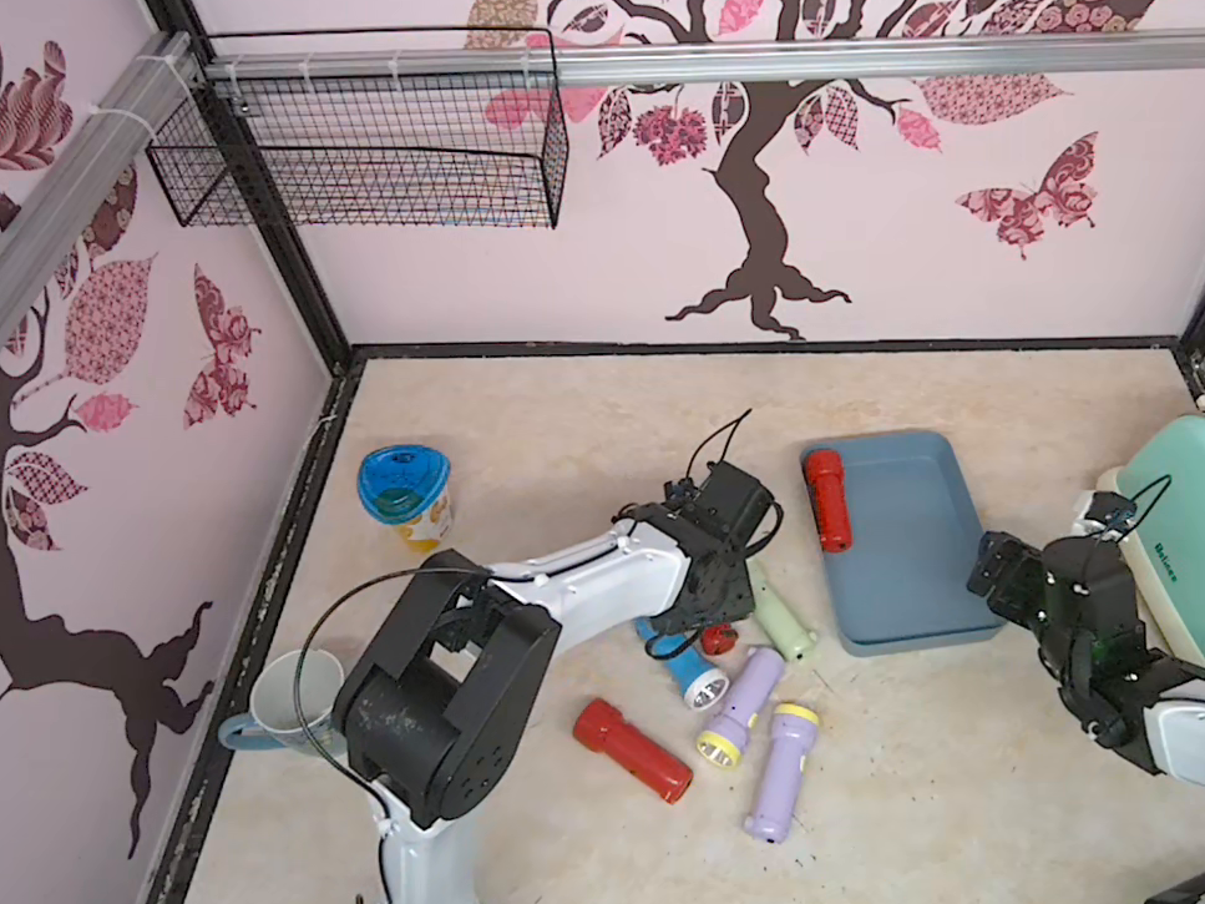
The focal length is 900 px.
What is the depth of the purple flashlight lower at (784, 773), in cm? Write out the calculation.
Physical size ≈ 12.6 cm
Opposite edges: (763, 841), (804, 705)
Size in the image = √((804 − 763)² + (841 − 705)²) = 142 px
Distance from the camera = focal length × physical size / size in the image = 900 × 12.6 / 142 = 79.9 cm
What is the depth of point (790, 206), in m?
1.137
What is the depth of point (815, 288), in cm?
122.8
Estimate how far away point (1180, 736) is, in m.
0.608
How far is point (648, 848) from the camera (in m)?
0.833
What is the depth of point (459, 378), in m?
1.211
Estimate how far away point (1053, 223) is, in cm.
116.3
